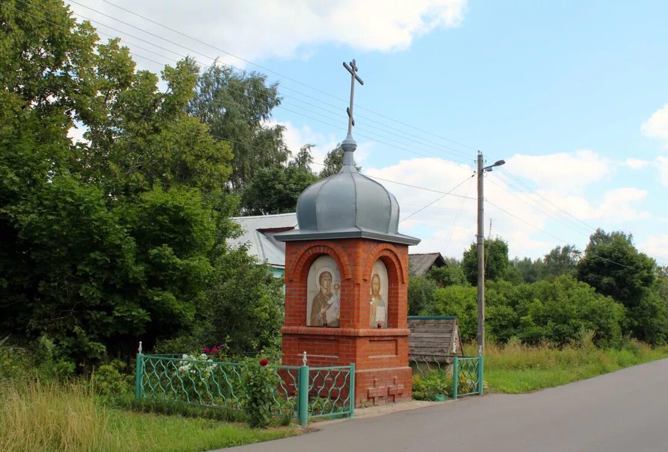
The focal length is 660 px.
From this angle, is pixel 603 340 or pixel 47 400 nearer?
pixel 47 400

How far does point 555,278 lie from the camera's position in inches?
1230

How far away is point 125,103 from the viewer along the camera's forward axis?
1888 cm

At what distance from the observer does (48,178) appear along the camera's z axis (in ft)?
45.9

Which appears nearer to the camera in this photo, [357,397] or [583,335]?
[357,397]

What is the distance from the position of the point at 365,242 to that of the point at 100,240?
5.37 m

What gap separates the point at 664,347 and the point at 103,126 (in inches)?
1187

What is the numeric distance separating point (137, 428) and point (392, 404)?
16.1 feet

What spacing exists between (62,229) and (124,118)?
6.97 m

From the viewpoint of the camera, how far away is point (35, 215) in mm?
12758

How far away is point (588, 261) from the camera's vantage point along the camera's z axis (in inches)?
1457

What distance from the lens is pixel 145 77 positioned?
18.9 m

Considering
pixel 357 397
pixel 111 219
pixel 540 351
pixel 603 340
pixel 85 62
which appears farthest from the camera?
pixel 603 340

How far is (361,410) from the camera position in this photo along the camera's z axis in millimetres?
10852

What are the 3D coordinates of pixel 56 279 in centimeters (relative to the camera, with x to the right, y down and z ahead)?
(-555, 108, 1325)

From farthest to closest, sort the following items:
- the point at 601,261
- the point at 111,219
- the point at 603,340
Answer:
the point at 601,261
the point at 603,340
the point at 111,219

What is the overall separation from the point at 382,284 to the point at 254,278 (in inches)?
142

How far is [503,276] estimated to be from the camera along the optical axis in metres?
44.3

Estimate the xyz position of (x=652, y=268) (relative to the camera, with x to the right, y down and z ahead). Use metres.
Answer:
(16.77, 2.24, 34.91)

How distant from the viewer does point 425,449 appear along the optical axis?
817cm

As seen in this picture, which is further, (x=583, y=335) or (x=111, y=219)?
(x=583, y=335)

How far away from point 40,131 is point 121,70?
4008 millimetres

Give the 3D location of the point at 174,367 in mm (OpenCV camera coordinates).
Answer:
(-2634, 2335, 10930)
